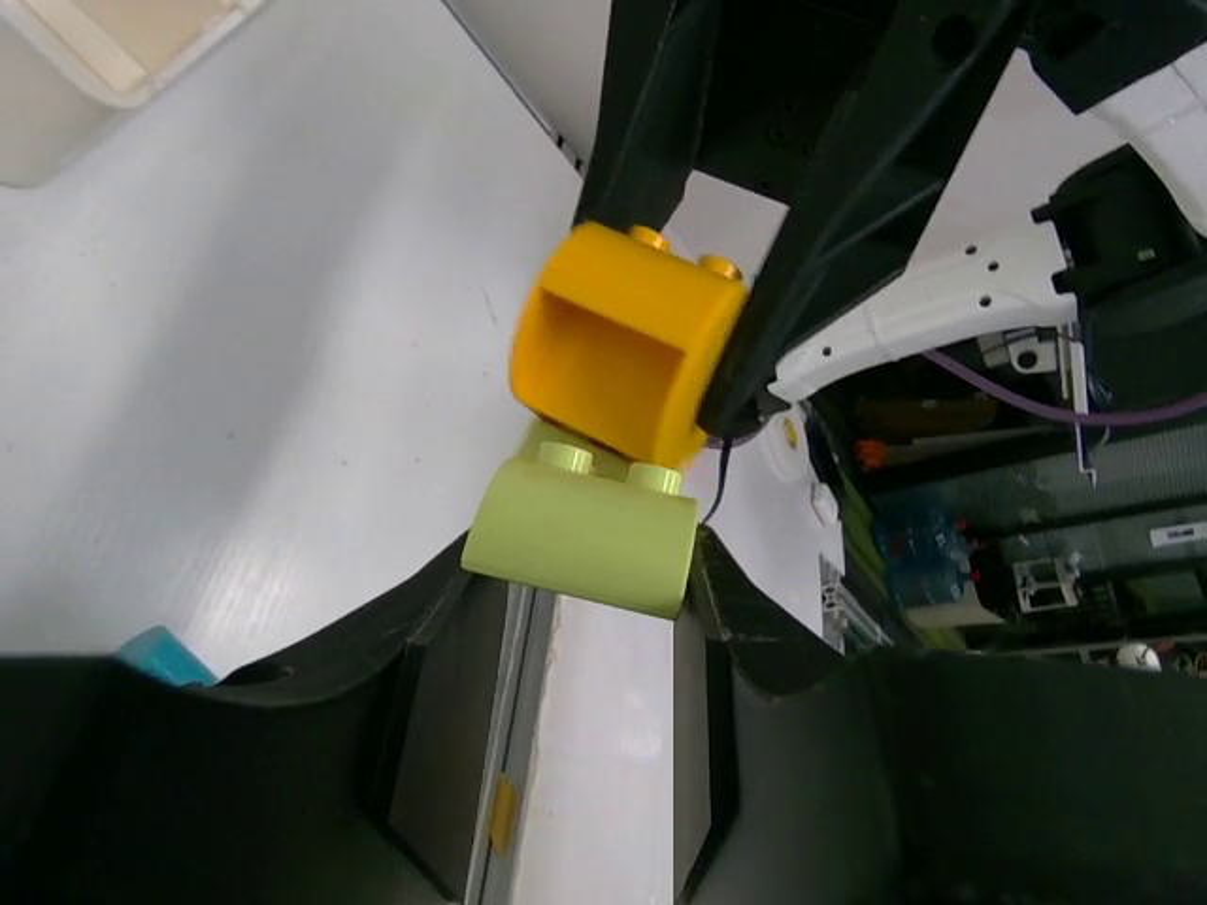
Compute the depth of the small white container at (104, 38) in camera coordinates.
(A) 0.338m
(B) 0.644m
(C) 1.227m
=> A
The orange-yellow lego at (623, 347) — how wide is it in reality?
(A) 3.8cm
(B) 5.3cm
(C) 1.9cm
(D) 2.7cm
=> A
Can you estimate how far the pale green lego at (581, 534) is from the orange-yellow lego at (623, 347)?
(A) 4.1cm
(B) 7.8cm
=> A
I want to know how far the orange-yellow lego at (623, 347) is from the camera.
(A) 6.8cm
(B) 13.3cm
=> B
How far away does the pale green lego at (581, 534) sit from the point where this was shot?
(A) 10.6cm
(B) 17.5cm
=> A
